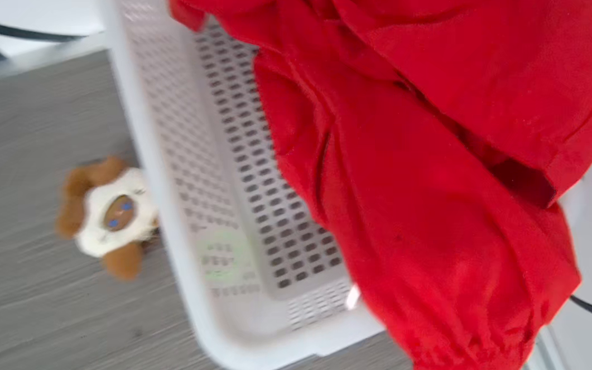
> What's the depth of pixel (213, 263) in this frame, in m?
0.251 m
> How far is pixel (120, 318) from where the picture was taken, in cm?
32.0 cm
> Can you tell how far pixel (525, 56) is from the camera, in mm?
209 mm
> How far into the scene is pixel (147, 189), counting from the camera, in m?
0.313 m
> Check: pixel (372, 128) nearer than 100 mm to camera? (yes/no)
no
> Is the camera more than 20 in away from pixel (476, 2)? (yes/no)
no
